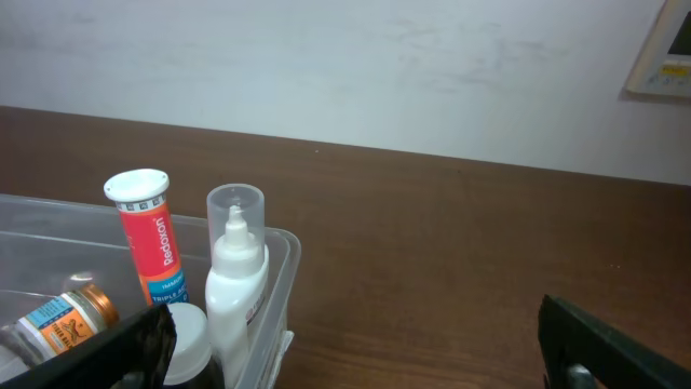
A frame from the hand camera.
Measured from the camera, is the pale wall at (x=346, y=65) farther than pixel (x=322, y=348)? Yep
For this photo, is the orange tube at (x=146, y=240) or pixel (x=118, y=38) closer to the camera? The orange tube at (x=146, y=240) sits closer.
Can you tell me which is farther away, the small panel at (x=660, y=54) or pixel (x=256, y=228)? I think the small panel at (x=660, y=54).
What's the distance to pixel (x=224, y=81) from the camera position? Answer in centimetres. It's about 61.0 cm away.
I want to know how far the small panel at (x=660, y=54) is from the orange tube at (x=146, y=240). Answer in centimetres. 66.5 cm
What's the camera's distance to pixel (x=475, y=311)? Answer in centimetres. That's 32.1 cm.
